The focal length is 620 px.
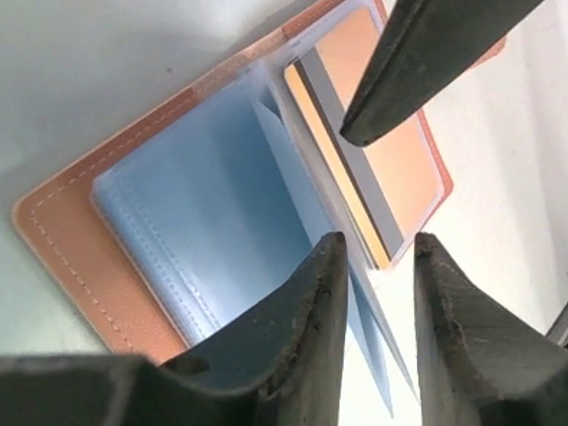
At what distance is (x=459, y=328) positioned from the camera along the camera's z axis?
0.09 meters

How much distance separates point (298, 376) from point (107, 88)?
0.379 ft

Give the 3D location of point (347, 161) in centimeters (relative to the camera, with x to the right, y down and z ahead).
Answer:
(2.3, -1.8, 21.9)

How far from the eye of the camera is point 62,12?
156 mm

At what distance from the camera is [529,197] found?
0.35 m

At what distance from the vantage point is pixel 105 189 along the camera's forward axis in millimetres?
162

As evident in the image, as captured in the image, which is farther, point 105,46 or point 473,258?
point 473,258

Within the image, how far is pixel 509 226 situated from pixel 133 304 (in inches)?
9.04

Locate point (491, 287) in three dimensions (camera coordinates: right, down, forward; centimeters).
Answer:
(10.7, 3.9, 31.0)

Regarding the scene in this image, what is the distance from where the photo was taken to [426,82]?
0.502 ft

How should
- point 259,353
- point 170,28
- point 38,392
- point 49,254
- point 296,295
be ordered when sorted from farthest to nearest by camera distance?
point 170,28 → point 49,254 → point 296,295 → point 259,353 → point 38,392

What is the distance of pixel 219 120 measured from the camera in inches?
7.30

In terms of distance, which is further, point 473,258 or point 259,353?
point 473,258

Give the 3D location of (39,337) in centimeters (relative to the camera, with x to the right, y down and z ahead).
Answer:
(-5.4, 2.8, 15.3)

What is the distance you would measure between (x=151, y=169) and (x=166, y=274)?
0.093 feet

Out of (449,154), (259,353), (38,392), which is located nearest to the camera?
(38,392)

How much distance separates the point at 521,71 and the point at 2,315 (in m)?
0.30

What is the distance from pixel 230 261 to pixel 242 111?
0.04 m

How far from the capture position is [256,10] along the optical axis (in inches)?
7.87

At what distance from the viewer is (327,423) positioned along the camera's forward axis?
9.8cm

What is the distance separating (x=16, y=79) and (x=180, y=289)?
6.7 centimetres

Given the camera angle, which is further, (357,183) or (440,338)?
(357,183)

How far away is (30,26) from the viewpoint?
151 mm
